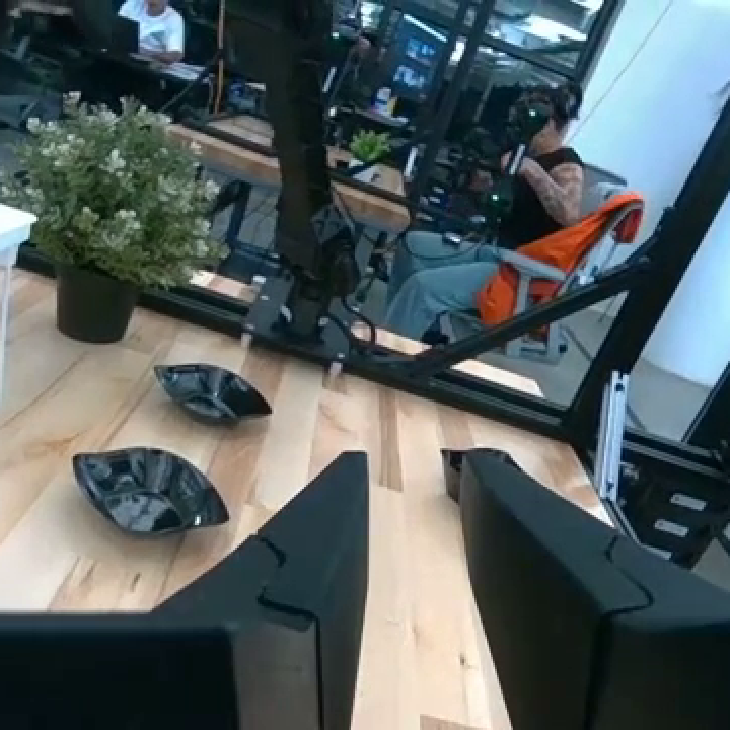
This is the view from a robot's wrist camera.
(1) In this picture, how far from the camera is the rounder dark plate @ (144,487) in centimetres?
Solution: 44.8cm
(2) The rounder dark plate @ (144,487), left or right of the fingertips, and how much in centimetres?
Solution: 15.8cm left
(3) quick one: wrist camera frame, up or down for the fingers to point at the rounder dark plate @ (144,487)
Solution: Down
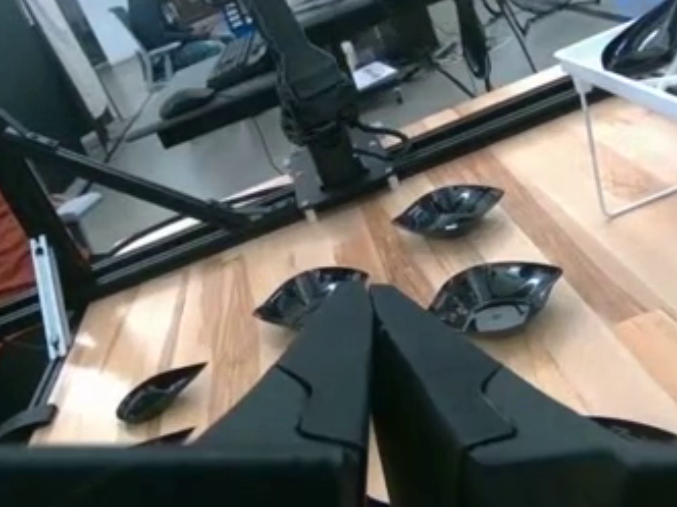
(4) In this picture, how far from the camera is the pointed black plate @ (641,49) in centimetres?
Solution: 44.7cm
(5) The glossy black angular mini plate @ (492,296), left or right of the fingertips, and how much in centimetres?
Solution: 13.5cm right
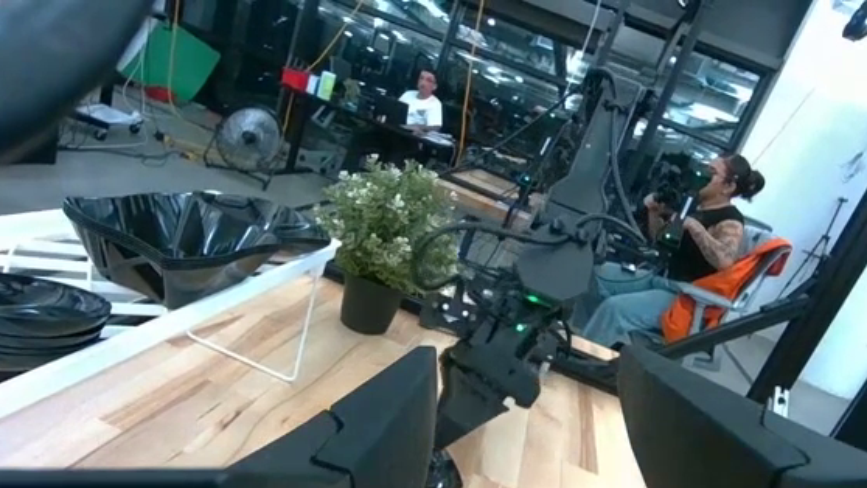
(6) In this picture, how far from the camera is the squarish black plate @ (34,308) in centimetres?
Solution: 21.5cm
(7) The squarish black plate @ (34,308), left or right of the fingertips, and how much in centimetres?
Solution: 20.4cm left
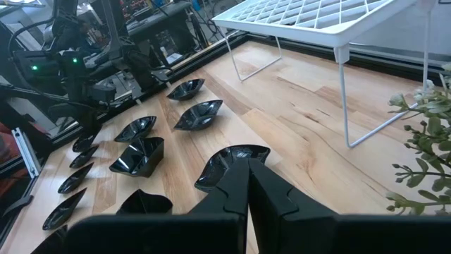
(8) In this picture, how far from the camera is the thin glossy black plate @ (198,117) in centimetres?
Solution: 47.1cm
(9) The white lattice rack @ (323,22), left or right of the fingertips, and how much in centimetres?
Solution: 9.6cm right
